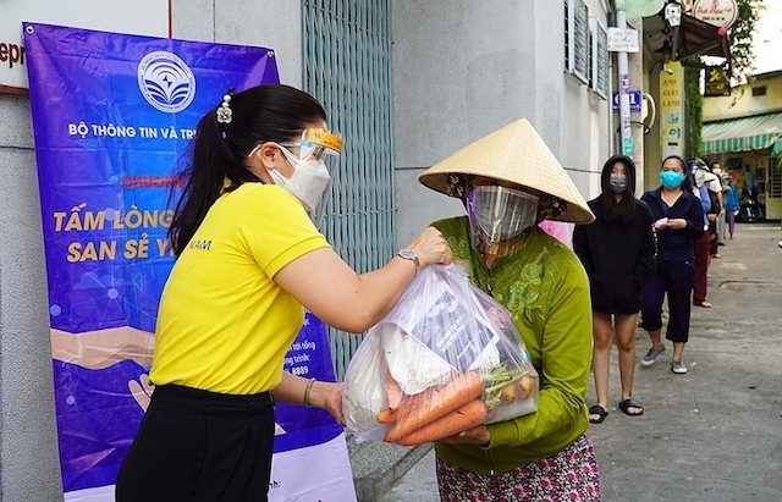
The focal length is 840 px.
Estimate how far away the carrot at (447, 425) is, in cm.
193.2
